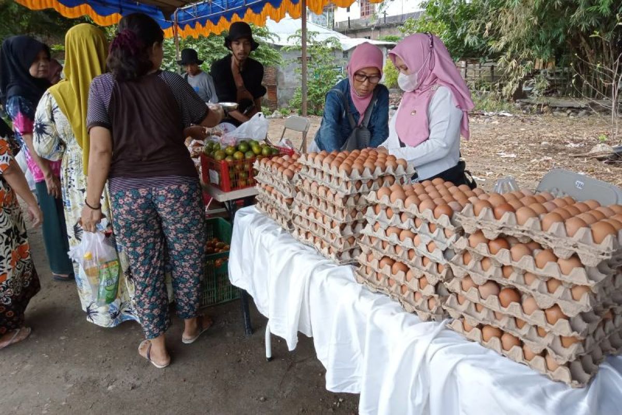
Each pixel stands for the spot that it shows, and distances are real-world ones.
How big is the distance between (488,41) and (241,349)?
51.7ft

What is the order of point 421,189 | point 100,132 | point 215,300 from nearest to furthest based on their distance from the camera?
point 421,189, point 100,132, point 215,300

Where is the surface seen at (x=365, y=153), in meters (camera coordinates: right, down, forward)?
(0.27, -0.26, 2.00)

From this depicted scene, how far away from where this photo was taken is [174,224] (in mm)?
2541

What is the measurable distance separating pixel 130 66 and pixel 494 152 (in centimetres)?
852

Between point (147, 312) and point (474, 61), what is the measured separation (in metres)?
17.0

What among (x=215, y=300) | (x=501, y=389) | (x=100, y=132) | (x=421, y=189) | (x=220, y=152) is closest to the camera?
(x=501, y=389)

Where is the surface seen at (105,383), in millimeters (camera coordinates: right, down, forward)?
(-1325, 1137, 2650)

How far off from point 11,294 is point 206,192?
5.14ft

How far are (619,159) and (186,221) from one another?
27.4ft

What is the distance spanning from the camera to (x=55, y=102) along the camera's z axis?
102 inches

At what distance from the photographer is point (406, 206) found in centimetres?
143

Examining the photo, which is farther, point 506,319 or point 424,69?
point 424,69

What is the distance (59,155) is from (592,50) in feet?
48.6

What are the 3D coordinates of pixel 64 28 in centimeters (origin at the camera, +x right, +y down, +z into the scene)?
(-671, -486, 1114)

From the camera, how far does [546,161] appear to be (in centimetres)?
800

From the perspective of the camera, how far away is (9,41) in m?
3.27

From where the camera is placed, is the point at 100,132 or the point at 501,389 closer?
the point at 501,389

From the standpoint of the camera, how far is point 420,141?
2.34 meters

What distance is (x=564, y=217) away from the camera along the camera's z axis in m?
1.13

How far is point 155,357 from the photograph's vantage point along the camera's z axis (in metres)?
2.76

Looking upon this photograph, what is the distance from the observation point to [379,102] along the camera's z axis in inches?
118

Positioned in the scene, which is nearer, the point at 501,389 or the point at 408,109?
the point at 501,389
